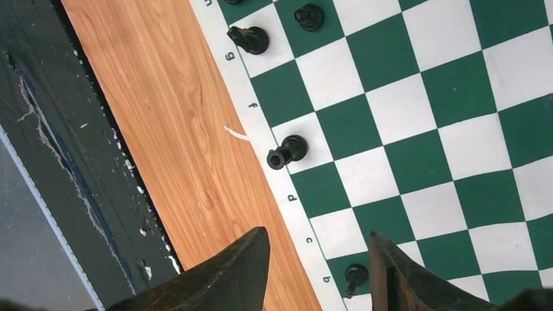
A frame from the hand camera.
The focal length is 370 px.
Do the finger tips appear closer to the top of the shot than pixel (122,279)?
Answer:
Yes.
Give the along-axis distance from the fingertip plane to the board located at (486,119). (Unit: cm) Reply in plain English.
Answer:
In the pointing direction, the distance still to close between the jaws and the board is 9.9 cm.
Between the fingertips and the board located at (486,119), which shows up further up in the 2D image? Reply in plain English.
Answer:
The board located at (486,119) is further up in the 2D image.
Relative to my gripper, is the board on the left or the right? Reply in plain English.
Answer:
In the photo, the board is found to the right of the gripper.
